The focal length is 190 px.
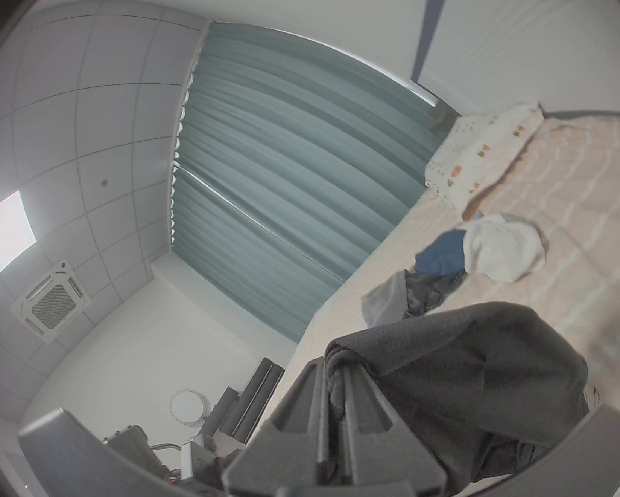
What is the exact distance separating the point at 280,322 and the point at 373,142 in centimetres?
261.7

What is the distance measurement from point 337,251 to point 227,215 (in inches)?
52.94

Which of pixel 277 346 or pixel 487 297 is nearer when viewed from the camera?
pixel 487 297

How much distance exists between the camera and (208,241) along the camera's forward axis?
257.2 cm

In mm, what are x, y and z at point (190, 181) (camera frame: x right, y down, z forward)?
(-1505, -836, 2191)

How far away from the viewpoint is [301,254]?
2.050 meters

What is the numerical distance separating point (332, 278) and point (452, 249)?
173.0cm

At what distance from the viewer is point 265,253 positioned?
224.6 centimetres

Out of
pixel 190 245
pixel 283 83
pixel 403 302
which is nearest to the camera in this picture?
pixel 403 302

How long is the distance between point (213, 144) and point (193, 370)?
9.760 ft

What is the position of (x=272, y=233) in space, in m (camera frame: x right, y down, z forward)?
(-0.393, -0.163, 2.054)

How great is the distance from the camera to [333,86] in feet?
3.984

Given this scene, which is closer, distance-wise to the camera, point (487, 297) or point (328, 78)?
point (487, 297)

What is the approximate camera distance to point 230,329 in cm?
274.4

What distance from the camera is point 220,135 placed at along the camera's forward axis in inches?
68.65

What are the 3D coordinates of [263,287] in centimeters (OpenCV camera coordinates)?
(-63.4, 51.6, 256.6)

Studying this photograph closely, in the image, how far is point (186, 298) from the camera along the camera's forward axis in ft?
9.058

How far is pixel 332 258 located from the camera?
193.4 cm

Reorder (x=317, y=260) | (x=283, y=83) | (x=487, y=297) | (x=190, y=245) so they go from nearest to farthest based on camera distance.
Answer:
(x=487, y=297)
(x=283, y=83)
(x=317, y=260)
(x=190, y=245)

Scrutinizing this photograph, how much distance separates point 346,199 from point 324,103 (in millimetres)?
790

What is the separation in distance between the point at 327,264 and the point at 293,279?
51.7cm

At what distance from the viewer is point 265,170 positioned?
1.751 m

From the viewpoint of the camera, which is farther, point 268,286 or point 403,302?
point 268,286
